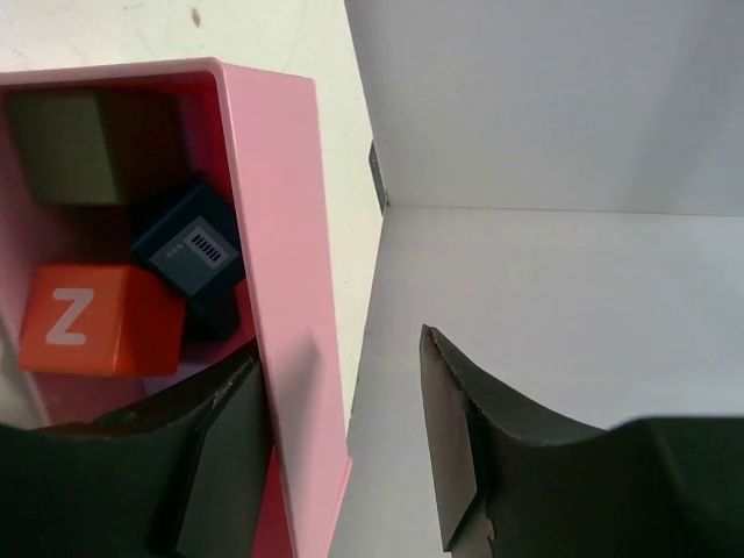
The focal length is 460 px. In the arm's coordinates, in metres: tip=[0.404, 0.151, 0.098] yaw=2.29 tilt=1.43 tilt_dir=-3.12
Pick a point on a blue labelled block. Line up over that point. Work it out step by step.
Blue labelled block: pixel (187, 237)
Spot straight below the gripper: (318, 335)
Offset right in the picture ≈ -0.019 m
Offset up in the picture ≈ 0.031 m
Picture right, in the arm's axes = (cos(yaw), sin(yaw)) = (cos(2.29), sin(2.29)) = (-0.659, 0.752)
Picture up, in the arm's axes = (-sin(yaw), cos(yaw)) = (-0.752, -0.659)
Move = offset right * picture right + offset up * picture up = -0.019 * (-0.659, 0.752) + 0.031 * (-0.752, -0.659) = (-0.011, -0.035) m
New position = tip + move = (0.404, 0.151) + (-0.011, -0.035) = (0.393, 0.116) m
Distance to move = sqrt((-0.011)^2 + (-0.035)^2) = 0.037 m
Lined up before moving (within 0.02 m)? 0.037 >= 0.02, so no
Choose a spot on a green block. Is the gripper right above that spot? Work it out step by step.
Green block: pixel (94, 145)
Spot straight below the gripper: (318, 335)
Offset right in the picture ≈ -0.049 m
Offset up in the picture ≈ 0.051 m
Picture right, in the arm's axes = (cos(yaw), sin(yaw)) = (cos(2.29), sin(2.29)) = (-0.659, 0.752)
Picture up, in the arm's axes = (-sin(yaw), cos(yaw)) = (-0.752, -0.659)
Move = offset right * picture right + offset up * picture up = -0.049 * (-0.659, 0.752) + 0.051 * (-0.752, -0.659) = (-0.006, -0.070) m
New position = tip + move = (0.404, 0.151) + (-0.006, -0.070) = (0.398, 0.081) m
Distance to move = sqrt((-0.006)^2 + (-0.070)^2) = 0.070 m
Lined up (within 0.02 m)? 0.070 >= 0.02, so no
